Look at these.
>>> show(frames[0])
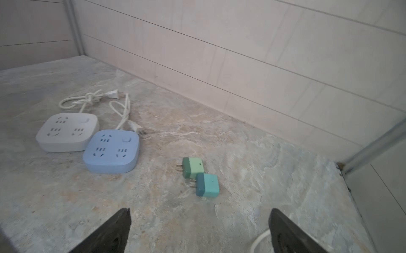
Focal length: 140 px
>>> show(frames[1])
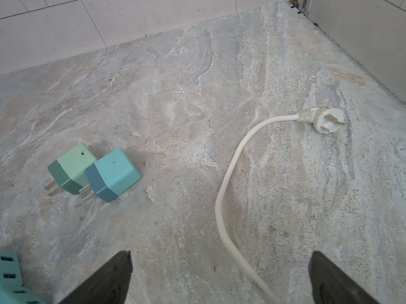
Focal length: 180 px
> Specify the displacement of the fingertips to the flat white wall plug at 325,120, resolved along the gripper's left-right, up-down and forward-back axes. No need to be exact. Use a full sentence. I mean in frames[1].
To land the fingertips on the flat white wall plug at 325,120, translate the gripper 13 centimetres to the right, 2 centimetres up and 15 centimetres forward.
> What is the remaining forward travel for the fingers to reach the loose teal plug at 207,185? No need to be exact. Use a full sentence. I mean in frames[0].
Moving straight along its axis, the tool tip reaches the level of the loose teal plug at 207,185 after 16 centimetres.
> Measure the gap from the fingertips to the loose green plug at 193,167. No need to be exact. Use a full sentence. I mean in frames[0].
The gap from the gripper tips to the loose green plug at 193,167 is around 22 centimetres.
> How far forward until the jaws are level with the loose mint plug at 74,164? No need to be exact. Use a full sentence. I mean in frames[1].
The forward distance from the fingertips along the gripper's axis to the loose mint plug at 74,164 is 13 centimetres.
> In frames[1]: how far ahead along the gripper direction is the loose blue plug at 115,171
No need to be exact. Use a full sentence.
Only counting the approach direction, the loose blue plug at 115,171 is forward of the fingertip plane by 11 centimetres.
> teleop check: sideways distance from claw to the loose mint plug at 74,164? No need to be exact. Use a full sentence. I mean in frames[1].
To be in line with the loose mint plug at 74,164, the fingertips should slide 16 centimetres to the left.
